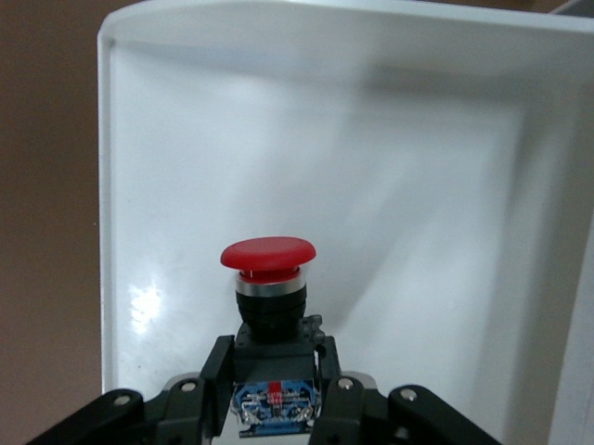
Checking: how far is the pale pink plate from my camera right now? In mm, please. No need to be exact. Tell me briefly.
I'd need a view that shows the pale pink plate, and this one doesn't.

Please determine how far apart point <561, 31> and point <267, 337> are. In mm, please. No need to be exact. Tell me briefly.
That's roughly 204 mm.

